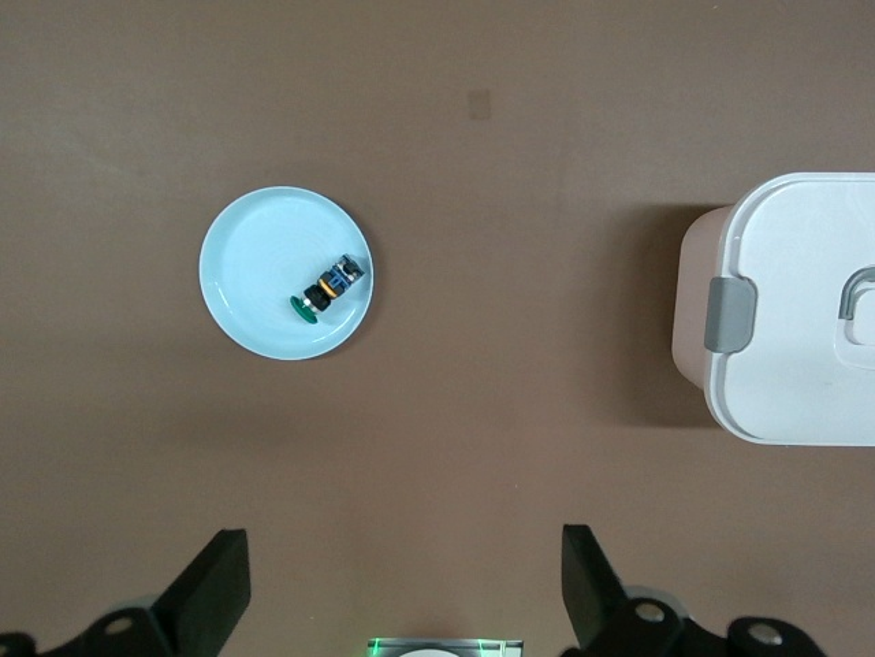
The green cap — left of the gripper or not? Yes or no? yes
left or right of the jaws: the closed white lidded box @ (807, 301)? Easy: right.
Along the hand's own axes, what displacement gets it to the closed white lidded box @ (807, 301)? It's 12.6 inches to the right, 2.6 inches up and 11.3 inches forward in the gripper's frame.
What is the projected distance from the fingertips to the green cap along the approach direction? Close to 15.6 inches.
